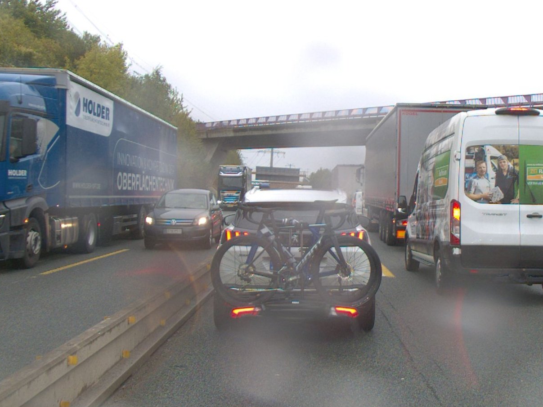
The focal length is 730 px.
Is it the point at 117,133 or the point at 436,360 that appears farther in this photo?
the point at 117,133

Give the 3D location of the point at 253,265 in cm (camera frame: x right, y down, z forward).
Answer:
(-17, 57, 714)

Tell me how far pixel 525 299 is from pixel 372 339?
4.78 meters

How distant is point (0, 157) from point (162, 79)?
49000mm

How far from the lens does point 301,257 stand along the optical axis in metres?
7.21

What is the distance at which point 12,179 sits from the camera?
48.5 ft

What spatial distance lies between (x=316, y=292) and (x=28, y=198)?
9462 millimetres

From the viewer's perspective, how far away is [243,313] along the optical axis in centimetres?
690

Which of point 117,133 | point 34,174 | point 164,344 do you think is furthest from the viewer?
point 117,133

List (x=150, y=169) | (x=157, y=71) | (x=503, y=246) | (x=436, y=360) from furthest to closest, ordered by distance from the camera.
1. (x=157, y=71)
2. (x=150, y=169)
3. (x=503, y=246)
4. (x=436, y=360)

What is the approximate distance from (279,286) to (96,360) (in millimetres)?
2117

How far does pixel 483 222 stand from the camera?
10187mm

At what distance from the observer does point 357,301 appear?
6.89 m

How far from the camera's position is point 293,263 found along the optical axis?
23.6ft

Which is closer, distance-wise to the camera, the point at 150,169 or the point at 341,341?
the point at 341,341

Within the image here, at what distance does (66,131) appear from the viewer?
16897 millimetres

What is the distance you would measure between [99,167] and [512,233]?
11757 mm

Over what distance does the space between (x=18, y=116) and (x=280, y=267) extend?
9.66 meters

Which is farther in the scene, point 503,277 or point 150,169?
point 150,169

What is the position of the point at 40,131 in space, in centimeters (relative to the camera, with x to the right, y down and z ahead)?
(-469, -141, 1534)

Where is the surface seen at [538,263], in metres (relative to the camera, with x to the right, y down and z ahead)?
(3.83, 0.82, 10.15)

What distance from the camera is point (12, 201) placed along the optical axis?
14730 mm

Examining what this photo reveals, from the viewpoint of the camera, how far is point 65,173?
55.1 feet
